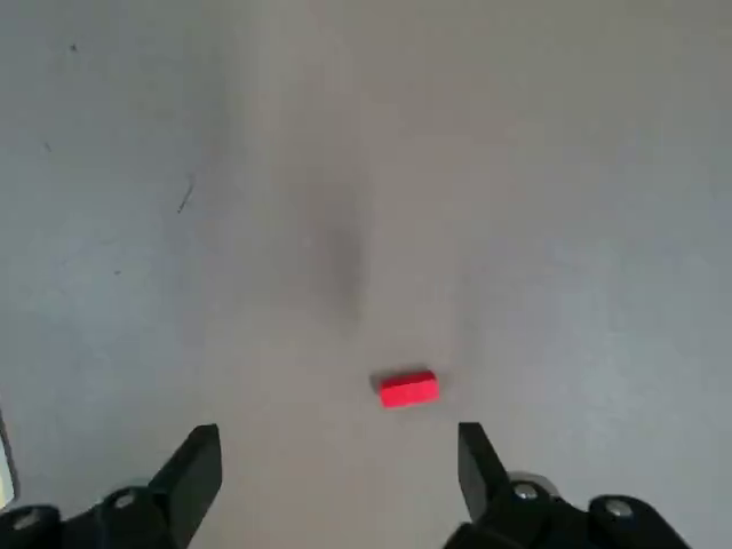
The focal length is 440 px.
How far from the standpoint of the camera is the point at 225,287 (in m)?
0.25

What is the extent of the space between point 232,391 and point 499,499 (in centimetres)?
19.5

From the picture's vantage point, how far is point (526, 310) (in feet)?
0.78

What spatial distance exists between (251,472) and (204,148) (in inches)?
7.49

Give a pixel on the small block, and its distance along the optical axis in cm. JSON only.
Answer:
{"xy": [411, 389], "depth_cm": 24.2}

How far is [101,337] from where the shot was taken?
0.26 meters

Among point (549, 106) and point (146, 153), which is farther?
point (146, 153)

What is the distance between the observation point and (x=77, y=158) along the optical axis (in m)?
0.25

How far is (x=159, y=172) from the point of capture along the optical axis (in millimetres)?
243

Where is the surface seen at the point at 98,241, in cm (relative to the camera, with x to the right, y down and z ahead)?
(-15.4, -2.0, 25.2)

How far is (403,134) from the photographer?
0.751 ft

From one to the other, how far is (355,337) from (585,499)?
160 mm

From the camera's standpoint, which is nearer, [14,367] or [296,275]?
[296,275]

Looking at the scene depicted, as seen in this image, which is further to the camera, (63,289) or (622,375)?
(63,289)

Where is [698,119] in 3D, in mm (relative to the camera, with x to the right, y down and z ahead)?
(162, -77, 216)

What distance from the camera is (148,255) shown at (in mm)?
251

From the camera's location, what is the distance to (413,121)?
0.746 feet

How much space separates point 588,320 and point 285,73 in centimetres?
20.6
